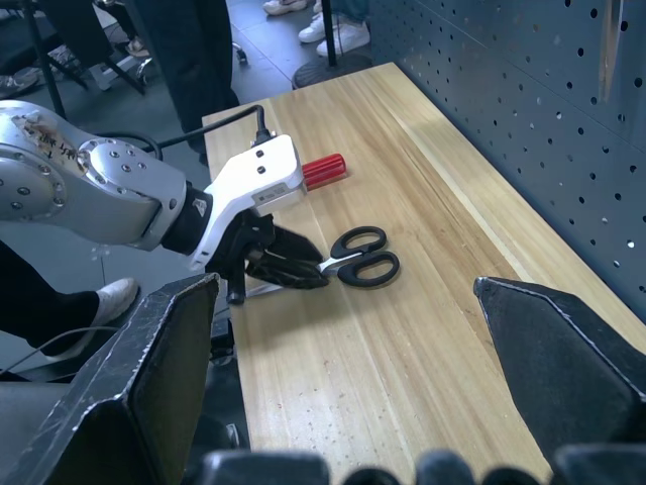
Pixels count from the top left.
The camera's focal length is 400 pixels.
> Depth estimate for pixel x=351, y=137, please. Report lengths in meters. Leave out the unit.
0.486
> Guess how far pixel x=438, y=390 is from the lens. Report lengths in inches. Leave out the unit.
10.7
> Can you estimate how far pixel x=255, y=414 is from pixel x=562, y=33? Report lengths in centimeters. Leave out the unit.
34.4
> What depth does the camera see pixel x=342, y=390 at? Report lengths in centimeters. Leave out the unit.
28.1
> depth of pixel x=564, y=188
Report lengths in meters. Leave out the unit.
0.325
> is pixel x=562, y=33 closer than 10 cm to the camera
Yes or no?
No
